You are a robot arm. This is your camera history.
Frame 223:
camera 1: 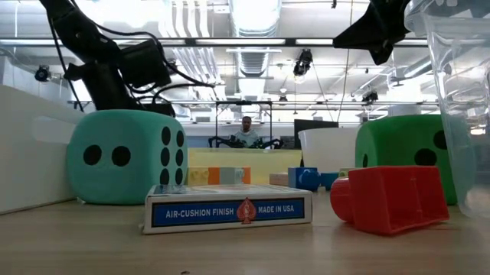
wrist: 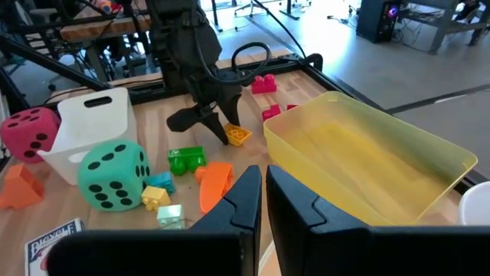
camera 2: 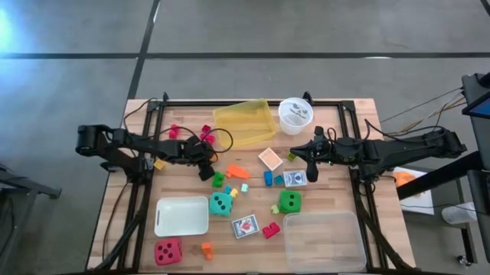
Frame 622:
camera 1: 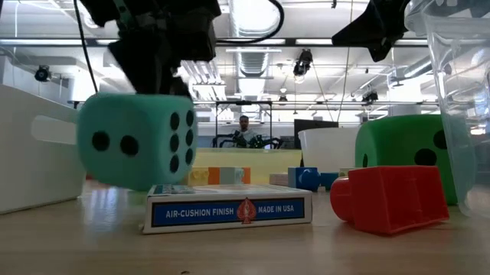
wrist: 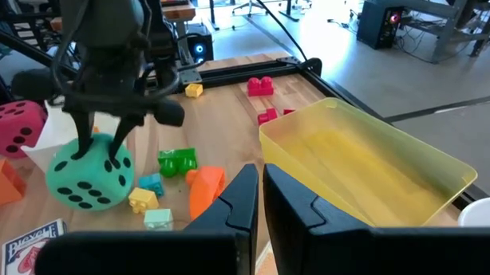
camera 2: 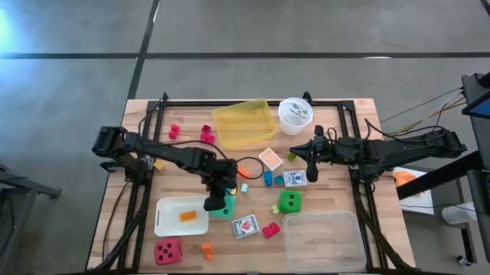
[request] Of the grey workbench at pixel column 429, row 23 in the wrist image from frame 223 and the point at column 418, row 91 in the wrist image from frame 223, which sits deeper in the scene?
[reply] The grey workbench at pixel column 429, row 23 in the wrist image from frame 223 sits farther back.
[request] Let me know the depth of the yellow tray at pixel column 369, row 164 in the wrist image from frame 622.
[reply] About 0.45 m from the camera.
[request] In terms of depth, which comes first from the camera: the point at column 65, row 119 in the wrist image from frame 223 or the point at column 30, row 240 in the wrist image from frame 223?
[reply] The point at column 30, row 240 in the wrist image from frame 223 is nearer.
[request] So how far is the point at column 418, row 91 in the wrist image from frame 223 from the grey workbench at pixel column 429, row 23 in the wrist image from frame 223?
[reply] About 1.30 m, straight-line.
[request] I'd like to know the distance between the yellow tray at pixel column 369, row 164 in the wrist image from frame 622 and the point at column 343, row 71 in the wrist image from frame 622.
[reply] Roughly 2.57 m in a straight line.
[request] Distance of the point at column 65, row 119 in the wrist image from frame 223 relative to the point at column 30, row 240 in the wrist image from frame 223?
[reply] I get 0.25 m.
